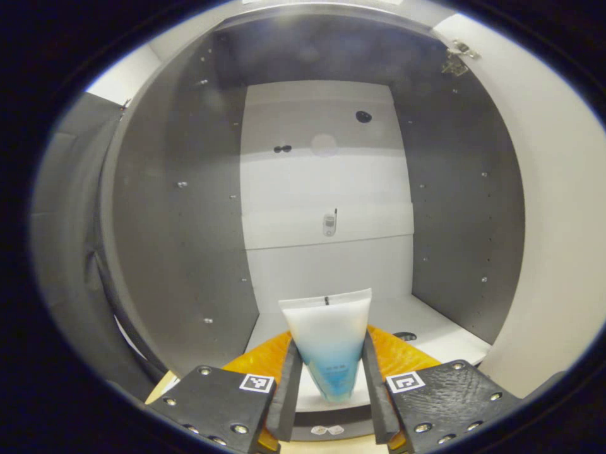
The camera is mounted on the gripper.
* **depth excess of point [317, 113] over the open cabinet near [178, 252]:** 23.9 cm
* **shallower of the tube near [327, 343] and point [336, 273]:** the tube near [327, 343]
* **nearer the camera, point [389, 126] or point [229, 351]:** point [229, 351]
